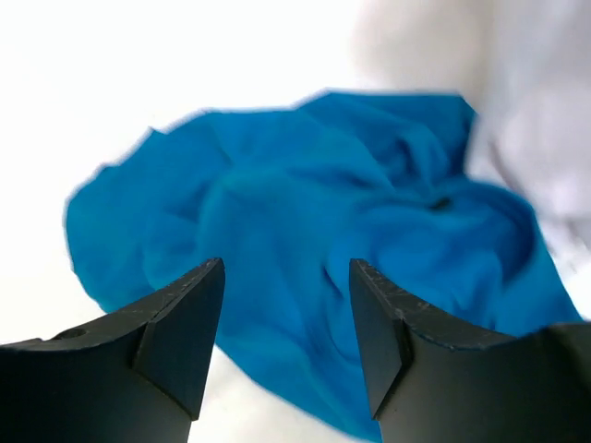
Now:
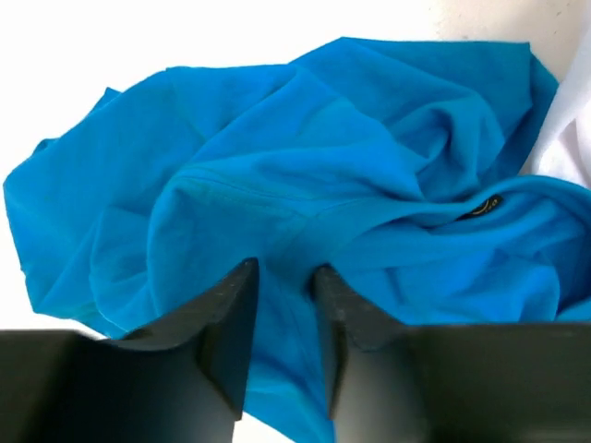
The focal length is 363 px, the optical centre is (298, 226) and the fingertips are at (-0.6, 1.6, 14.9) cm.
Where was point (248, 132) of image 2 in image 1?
[268, 153]
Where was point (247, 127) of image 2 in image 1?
[267, 150]
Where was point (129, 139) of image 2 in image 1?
[174, 164]
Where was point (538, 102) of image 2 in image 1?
[470, 134]
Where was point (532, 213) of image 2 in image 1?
[474, 211]
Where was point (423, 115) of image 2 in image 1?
[390, 142]
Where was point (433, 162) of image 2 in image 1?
[400, 174]
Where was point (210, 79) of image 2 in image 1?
[237, 121]
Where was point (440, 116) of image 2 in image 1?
[401, 144]
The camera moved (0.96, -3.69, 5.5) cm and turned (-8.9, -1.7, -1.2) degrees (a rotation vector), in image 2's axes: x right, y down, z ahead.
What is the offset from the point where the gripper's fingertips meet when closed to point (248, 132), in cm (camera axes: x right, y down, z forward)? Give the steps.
Same point in image 1: (268, 153)
Lens distortion: small
With the camera's turn undone = (268, 153) rotated by (8.9, 1.7, 1.2) degrees = (280, 92)
Shift in y = 92 - 132 = -40 px
Pixels from centre = 92 - 226 = -134 px
Depth = (focal length * move down - pixels from centre * move ahead) / shift = (363 * (-3.69) - (-134) * 5.5) / (-40) = (-1339.47 - (-737)) / (-40) = -602.47 / (-40) = 15.1 cm
Right of the camera = (x - centre x) * depth / focal length = (248 - 298) * 15.1 / 363 = -2.1 cm
Down from the camera = (y - centre y) * depth / focal length = (132 - 226) * 15.1 / 363 = -3.9 cm
Offset = (right, down, depth) - fingertips = (-2.1, -3.9, 15.1) - (-0.6, 1.6, 14.9) = (-1.5, -5.5, 0.2) cm
Between the fingers? no
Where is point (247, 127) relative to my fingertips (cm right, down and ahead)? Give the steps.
Same point in image 1: (267, 150)
Lens distortion: small
With the camera's turn undone = (267, 150) rotated by (8.9, 1.7, 1.2) degrees = (279, 88)
Shift in y = 88 - 127 = -39 px
Pixels from centre = 88 - 226 = -138 px
Depth = (focal length * move down - pixels from centre * move ahead) / shift = (363 * (-3.69) - (-138) * 5.5) / (-39) = (-1339.47 - (-759)) / (-39) = -580.47 / (-39) = 14.9 cm
Right of the camera = (x - centre x) * depth / focal length = (247 - 298) * 14.9 / 363 = -2.1 cm
Down from the camera = (y - centre y) * depth / focal length = (127 - 226) * 14.9 / 363 = -4.1 cm
Offset = (right, down, depth) - fingertips = (-2.1, -4.1, 14.9) - (-0.6, 1.6, 14.9) = (-1.5, -5.7, 0.0) cm
Between the fingers? no
